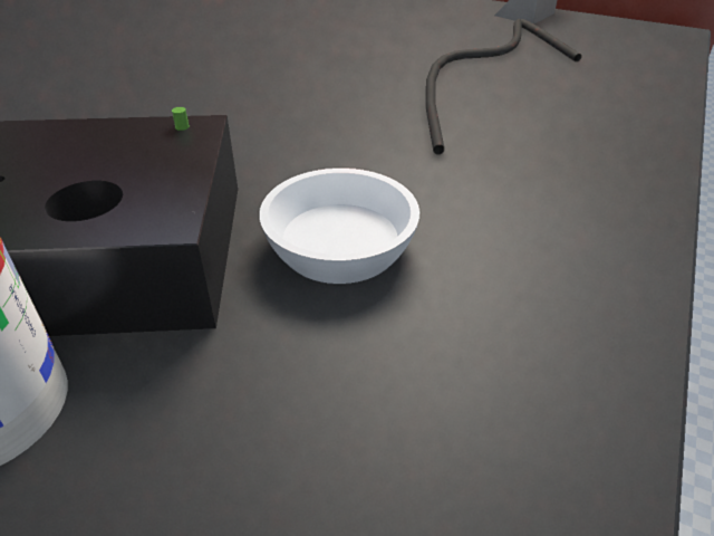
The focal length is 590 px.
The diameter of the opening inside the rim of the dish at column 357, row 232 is 64 millimetres.
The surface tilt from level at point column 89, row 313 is 90 degrees.
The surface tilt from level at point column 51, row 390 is 90 degrees.
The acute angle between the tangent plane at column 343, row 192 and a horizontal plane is 67 degrees.
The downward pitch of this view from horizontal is 40 degrees.
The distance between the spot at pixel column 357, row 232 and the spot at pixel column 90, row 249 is 117 millimetres.
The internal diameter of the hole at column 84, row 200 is 29 millimetres.
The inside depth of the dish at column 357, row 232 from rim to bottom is 15 millimetres.
